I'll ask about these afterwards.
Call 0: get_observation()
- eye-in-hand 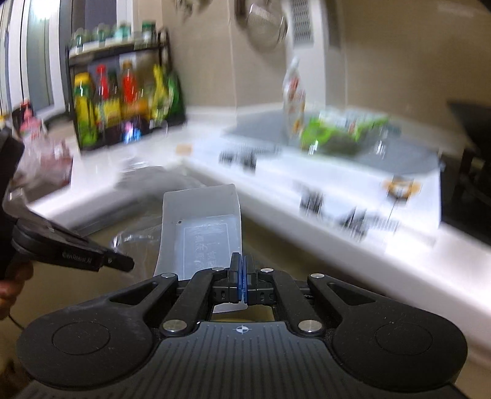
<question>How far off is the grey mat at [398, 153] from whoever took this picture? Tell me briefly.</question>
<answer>That's 15.4 inches.</answer>
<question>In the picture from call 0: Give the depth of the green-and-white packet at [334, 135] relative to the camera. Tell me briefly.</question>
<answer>Close to 15.0 inches.</answer>
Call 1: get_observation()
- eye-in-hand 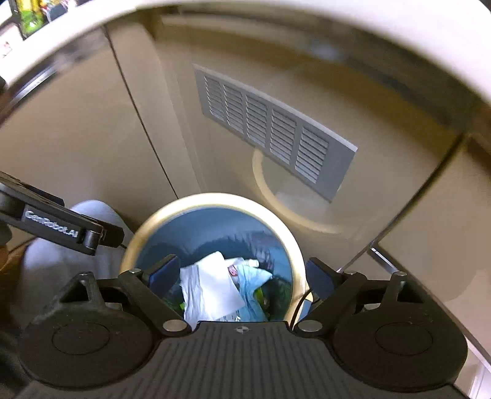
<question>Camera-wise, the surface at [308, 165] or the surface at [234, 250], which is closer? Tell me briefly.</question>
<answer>The surface at [308, 165], I think.</answer>
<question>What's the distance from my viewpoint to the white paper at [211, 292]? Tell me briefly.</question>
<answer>Somewhere near 19.6 inches.</answer>
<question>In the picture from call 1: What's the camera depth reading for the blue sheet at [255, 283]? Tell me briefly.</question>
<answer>The camera is 18.8 inches from the blue sheet at [255, 283].</answer>
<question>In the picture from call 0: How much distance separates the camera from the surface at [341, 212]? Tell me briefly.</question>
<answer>I'd estimate 8.6 inches.</answer>
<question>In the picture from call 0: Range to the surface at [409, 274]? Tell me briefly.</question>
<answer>It's about 6.1 inches away.</answer>
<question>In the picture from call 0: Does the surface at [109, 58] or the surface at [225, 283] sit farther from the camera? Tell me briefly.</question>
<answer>I'd go with the surface at [109, 58].</answer>
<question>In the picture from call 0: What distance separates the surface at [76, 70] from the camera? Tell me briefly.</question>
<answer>Depth: 20.9 inches.</answer>
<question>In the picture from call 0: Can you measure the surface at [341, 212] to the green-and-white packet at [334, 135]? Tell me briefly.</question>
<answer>Approximately 8.7 inches.</answer>
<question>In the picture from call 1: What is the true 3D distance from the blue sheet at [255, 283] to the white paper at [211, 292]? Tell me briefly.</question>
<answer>Roughly 4.1 inches.</answer>
